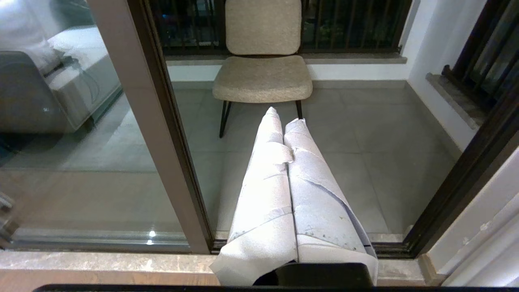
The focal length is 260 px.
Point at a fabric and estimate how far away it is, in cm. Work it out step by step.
Pixel: (269, 79)
Opposite edges: (214, 80), (310, 78)
Size in pixels = √((310 − 214)² + (80 − 78)²) = 96 px
True size ≈ 60.5 cm
Depth = focal length × true size ÷ size in pixels = 260 × 60.5 ÷ 96 = 163.9 cm
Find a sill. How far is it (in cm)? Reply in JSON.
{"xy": [390, 58], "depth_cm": 208.7}
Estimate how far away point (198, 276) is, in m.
1.16
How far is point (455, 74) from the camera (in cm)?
165.8
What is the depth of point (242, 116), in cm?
203.0
